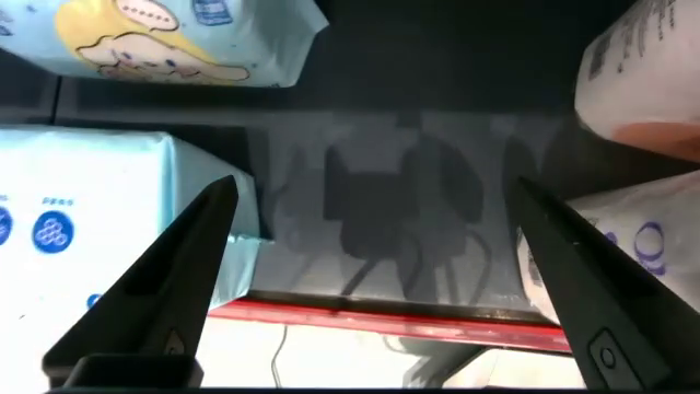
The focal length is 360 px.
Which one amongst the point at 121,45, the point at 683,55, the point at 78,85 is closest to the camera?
the point at 683,55

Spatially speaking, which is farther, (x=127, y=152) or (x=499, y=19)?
(x=499, y=19)

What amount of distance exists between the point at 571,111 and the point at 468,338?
6.62 inches

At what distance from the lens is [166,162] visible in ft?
0.528

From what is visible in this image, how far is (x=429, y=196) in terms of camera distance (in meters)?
0.242

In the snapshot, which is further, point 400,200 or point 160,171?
point 400,200

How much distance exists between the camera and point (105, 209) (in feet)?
0.524

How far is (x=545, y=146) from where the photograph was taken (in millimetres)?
240

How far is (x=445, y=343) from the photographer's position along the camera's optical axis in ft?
0.783

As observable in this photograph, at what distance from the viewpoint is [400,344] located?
0.246 m

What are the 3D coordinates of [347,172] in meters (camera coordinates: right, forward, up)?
(-0.001, 0.251, 0.022)

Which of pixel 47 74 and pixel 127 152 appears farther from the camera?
pixel 47 74

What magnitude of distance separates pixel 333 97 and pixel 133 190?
0.149m

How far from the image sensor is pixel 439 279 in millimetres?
234

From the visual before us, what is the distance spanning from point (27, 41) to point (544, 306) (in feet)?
1.154

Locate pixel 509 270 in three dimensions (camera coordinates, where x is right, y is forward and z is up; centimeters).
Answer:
(10.4, 23.0, -4.3)

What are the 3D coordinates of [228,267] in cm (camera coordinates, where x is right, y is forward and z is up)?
(-7.4, 21.8, -3.9)

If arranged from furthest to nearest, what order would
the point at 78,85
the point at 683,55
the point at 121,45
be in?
the point at 78,85, the point at 121,45, the point at 683,55

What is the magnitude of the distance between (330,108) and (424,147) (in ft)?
0.239

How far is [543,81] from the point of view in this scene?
24.5 centimetres

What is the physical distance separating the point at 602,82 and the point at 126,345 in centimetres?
25.8

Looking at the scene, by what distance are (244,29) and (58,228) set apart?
13.3 centimetres

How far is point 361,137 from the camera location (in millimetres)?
253
